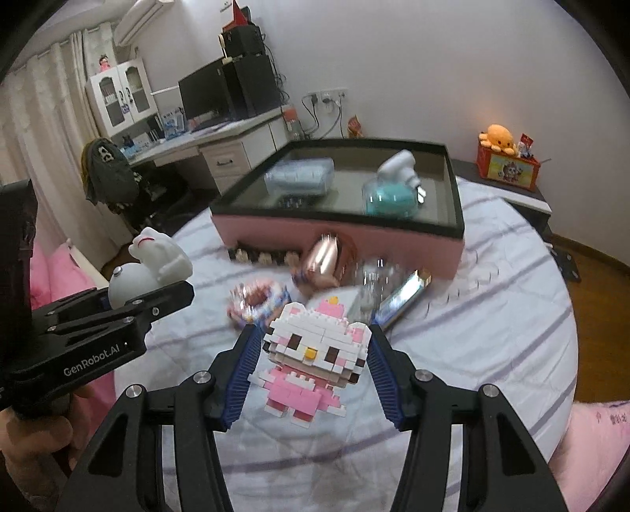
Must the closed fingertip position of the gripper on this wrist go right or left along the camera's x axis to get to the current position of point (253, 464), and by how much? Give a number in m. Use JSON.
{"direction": "left", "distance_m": 0.040}

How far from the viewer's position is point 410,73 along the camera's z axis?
2.838ft

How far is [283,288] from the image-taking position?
0.22 m

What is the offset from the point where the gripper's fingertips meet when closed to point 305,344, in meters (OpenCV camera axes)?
(-0.003, -0.007, -0.036)

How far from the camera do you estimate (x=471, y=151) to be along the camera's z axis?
101.0cm

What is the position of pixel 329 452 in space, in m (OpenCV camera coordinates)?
(0.012, 0.119, 0.125)

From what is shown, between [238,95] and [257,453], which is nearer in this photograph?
[257,453]

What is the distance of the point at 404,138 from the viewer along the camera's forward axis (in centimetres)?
115.7

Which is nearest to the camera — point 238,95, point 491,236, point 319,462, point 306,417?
point 306,417

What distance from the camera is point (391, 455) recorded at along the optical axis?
11.5cm

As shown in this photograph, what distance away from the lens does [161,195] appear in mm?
1575

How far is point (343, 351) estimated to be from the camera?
0.306ft

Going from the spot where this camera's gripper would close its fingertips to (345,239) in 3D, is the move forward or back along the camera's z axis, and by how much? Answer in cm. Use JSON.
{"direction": "forward", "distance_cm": 9.3}

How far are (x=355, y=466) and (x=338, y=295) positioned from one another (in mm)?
124

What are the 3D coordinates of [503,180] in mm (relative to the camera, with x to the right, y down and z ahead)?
(950, -442, 849)

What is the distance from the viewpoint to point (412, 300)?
7.26 inches

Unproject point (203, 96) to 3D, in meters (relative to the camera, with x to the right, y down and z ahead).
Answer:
(-0.740, -1.202, 1.239)

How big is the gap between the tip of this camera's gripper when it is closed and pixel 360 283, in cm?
9.1

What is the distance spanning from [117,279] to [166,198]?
1937mm

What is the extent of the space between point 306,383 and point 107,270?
260.3 centimetres

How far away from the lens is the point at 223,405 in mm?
64

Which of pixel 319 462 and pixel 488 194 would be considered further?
pixel 488 194

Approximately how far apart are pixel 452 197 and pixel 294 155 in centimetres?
30.0

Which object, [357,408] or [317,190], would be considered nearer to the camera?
[357,408]

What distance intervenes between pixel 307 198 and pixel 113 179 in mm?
1592

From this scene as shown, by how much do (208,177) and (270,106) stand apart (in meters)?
1.17

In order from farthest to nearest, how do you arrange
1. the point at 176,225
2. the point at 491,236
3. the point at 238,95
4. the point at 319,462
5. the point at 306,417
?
the point at 176,225 → the point at 238,95 → the point at 491,236 → the point at 319,462 → the point at 306,417
